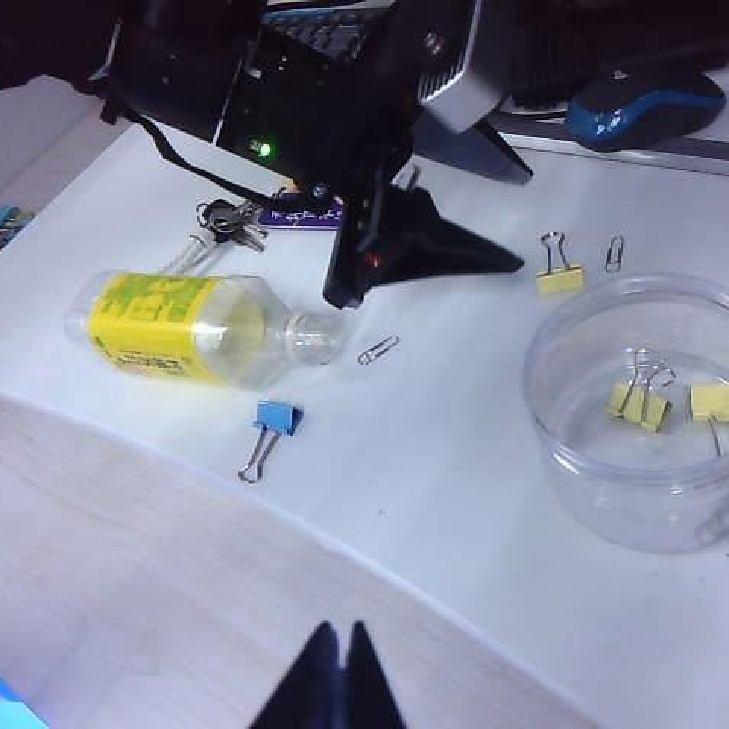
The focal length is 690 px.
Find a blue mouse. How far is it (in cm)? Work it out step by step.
Location: (643, 107)
Endpoints: (566, 118), (724, 95)
Apparent span = sqrt((724 - 566)^2 + (118 - 95)^2) = 160 px
Actual span ≈ 9.5 cm
Distance = focal length * actual span / apparent span = 690 * 9.5 / 160 = 41.0 cm
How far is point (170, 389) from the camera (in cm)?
44.5
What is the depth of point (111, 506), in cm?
48.0
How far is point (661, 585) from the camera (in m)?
0.284
